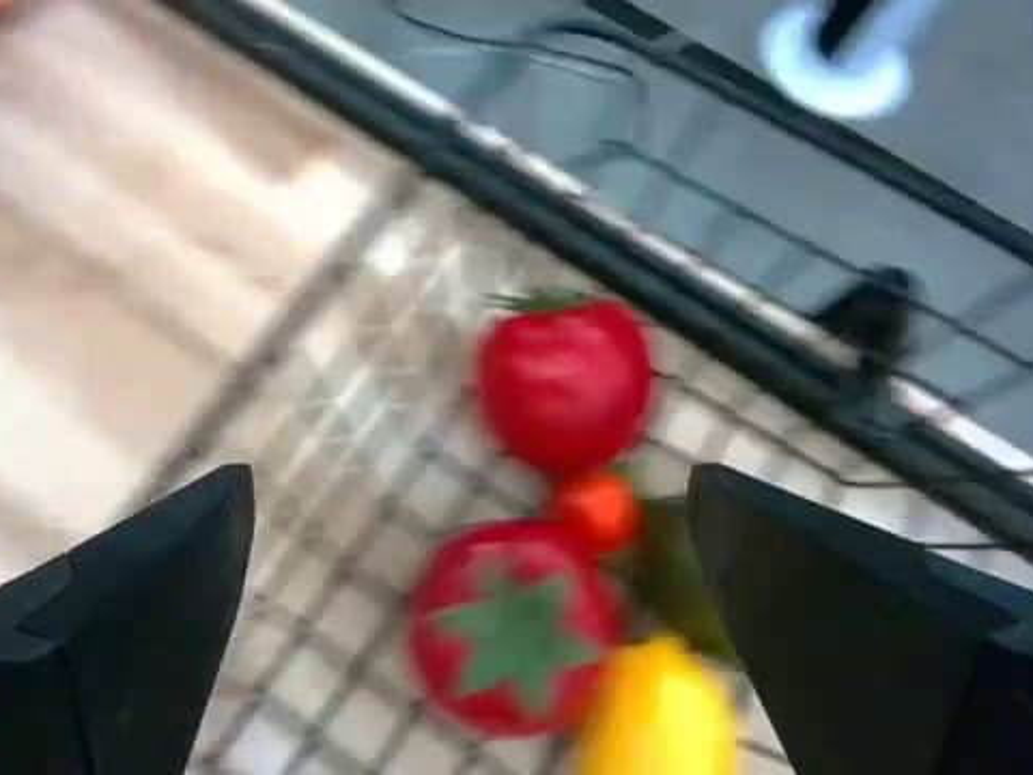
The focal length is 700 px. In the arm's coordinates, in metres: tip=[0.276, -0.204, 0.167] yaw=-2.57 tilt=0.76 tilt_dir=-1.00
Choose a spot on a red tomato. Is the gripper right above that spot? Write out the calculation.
Red tomato: pixel (515, 616)
Where the gripper would land: (454, 587)
Error right in the image: about 0.017 m
Error up in the image: about -0.009 m
Image right, in the arm's axes = (cos(yaw), sin(yaw)) = (cos(-2.57), sin(-2.57)) = (-0.841, -0.541)
Image up, in the arm's axes = (-sin(yaw), cos(yaw)) = (0.541, -0.841)
Move = error right * image right + error up * image up = 0.017 * (-0.841, -0.541) + (-0.009) * (0.541, -0.841) = (-0.019, -0.002) m
New position = tip + move = (0.276, -0.204) + (-0.019, -0.002) = (0.257, -0.206) m
Length of the move = sqrt((-0.019)^2 + (-0.002)^2) = 0.019 m
Lined up (within 0.02 m)? 0.019 < 0.02, so yes
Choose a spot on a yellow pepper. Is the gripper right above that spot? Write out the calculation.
Yellow pepper: pixel (663, 717)
Where the gripper would land: (454, 587)
Error right in the image: about 0.064 m
Error up in the image: about -0.038 m
Image right, in the arm's axes = (cos(yaw), sin(yaw)) = (cos(-2.57), sin(-2.57)) = (-0.841, -0.541)
Image up, in the arm's axes = (-sin(yaw), cos(yaw)) = (0.541, -0.841)
Move = error right * image right + error up * image up = 0.064 * (-0.841, -0.541) + (-0.038) * (0.541, -0.841) = (-0.074, -0.003) m
New position = tip + move = (0.276, -0.204) + (-0.074, -0.003) = (0.202, -0.207) m
Length of the move = sqrt((-0.074)^2 + (-0.003)^2) = 0.074 m
Lined up (within 0.02 m)? 0.074 >= 0.02, so no
